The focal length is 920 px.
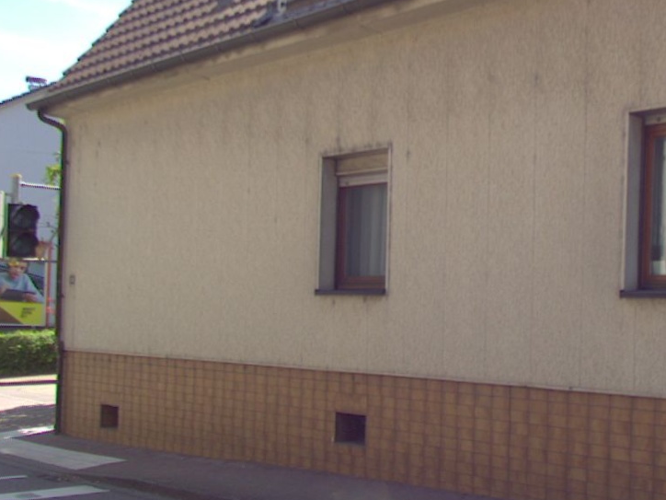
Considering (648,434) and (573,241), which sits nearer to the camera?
(648,434)

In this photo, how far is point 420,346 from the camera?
843 centimetres

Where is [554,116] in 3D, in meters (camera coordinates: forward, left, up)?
(7.45, -1.82, 1.07)

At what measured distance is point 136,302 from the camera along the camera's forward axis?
12156mm

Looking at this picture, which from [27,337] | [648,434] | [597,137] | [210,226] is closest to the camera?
[648,434]

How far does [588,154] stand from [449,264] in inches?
65.8

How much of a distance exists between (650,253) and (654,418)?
127cm

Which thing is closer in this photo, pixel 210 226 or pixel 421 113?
pixel 421 113

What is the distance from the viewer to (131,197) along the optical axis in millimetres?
12438

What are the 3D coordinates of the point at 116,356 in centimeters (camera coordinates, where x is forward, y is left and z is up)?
(1258, 280, -138)

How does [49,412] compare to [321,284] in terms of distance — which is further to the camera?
[49,412]

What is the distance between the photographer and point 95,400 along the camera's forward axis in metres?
12.9

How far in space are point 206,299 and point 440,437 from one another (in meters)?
3.91

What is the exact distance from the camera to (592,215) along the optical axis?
7.14 metres

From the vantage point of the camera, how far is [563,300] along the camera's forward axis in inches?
288

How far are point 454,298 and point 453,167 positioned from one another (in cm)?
115

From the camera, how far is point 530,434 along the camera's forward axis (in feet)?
24.4

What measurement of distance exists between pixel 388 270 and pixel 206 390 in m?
3.11

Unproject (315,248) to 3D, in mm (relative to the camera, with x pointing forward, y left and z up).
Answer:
(9648, 157, 17)

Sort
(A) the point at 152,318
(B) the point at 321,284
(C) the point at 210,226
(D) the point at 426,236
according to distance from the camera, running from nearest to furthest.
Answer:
(D) the point at 426,236, (B) the point at 321,284, (C) the point at 210,226, (A) the point at 152,318

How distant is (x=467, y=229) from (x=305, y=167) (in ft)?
7.74

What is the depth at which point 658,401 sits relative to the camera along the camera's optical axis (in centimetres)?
656

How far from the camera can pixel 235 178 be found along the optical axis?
10766 mm
